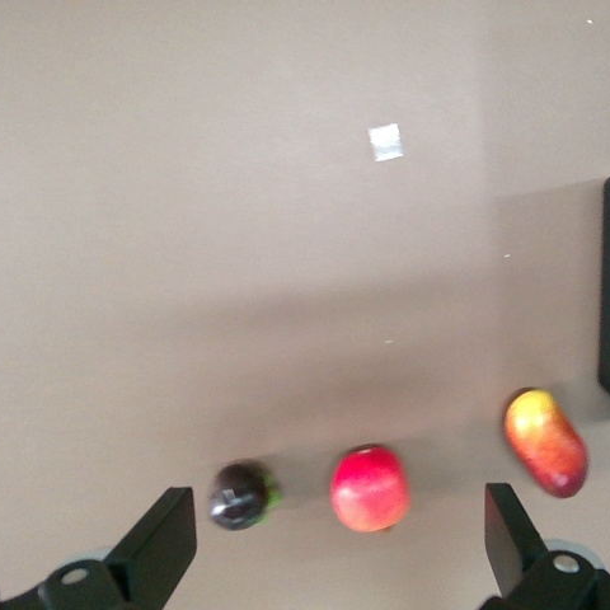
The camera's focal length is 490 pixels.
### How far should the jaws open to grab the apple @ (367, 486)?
7.3 cm.

